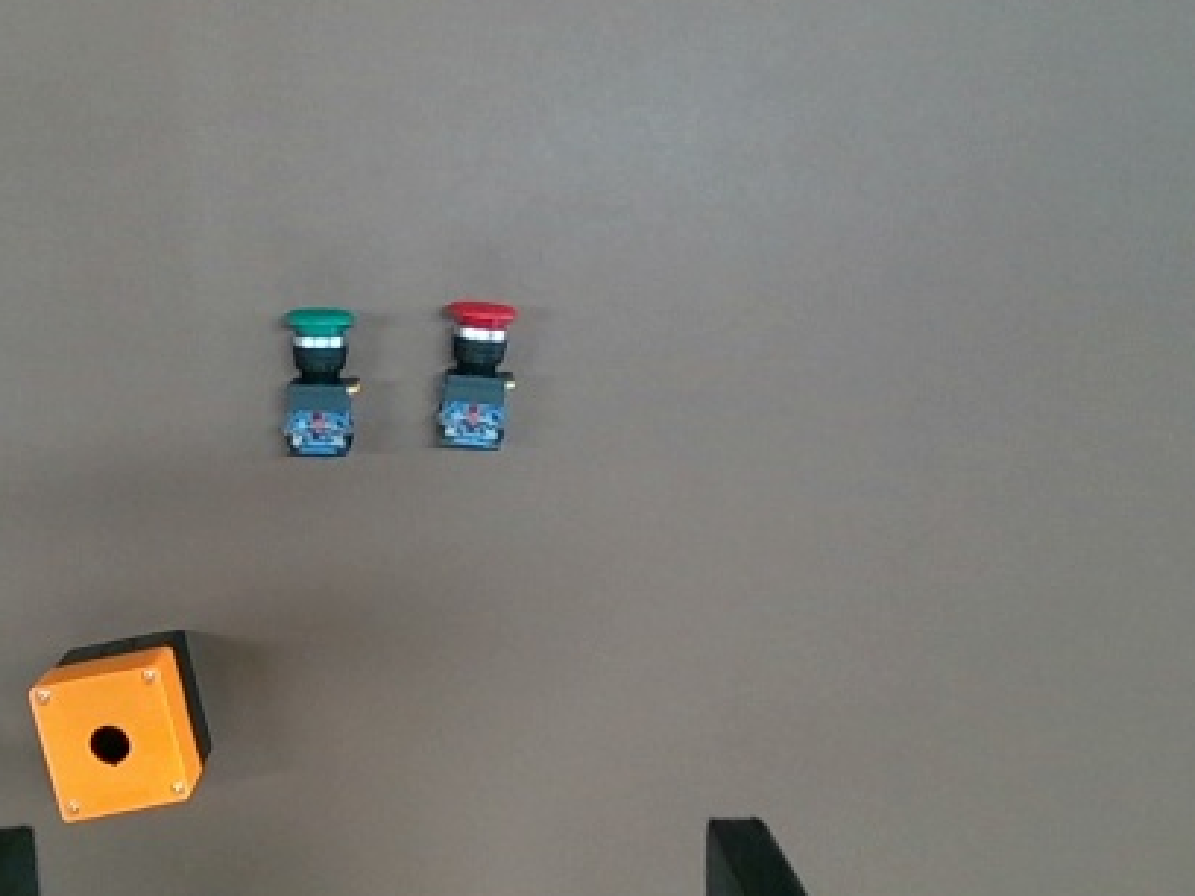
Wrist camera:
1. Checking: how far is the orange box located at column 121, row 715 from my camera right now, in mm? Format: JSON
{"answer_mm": 606}
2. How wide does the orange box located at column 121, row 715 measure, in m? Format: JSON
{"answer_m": 0.084}
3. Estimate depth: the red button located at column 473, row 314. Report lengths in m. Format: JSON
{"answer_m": 0.615}
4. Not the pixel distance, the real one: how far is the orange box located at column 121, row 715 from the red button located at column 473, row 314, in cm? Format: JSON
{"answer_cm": 28.7}
